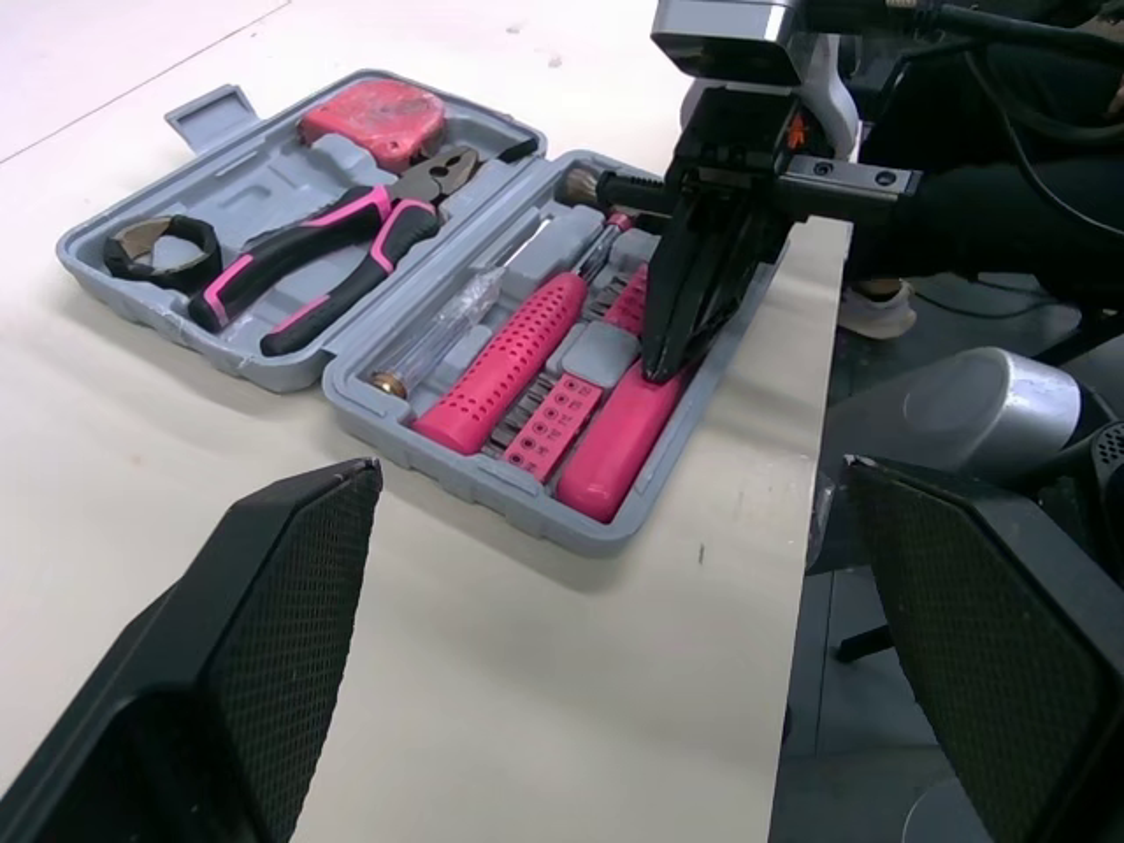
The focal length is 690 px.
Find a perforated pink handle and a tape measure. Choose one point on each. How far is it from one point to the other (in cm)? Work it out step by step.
Perforated pink handle: at (501, 360), depth ≈ 25.1 cm
Tape measure: at (378, 123), depth ≈ 33.9 cm
Gap across the image ≈ 14.3 cm
Depth gap = 33.9 - 25.1 = 8.8 cm
Distance = √(gap across the image² + depth gap²) = √(14.3² + 8.8²) = 16.8 cm
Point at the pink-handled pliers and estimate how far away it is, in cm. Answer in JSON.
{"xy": [366, 278], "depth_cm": 27.1}
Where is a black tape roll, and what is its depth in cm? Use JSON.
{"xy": [157, 250], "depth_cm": 27.5}
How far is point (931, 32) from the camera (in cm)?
19.8
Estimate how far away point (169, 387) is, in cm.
24.4
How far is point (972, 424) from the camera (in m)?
0.348
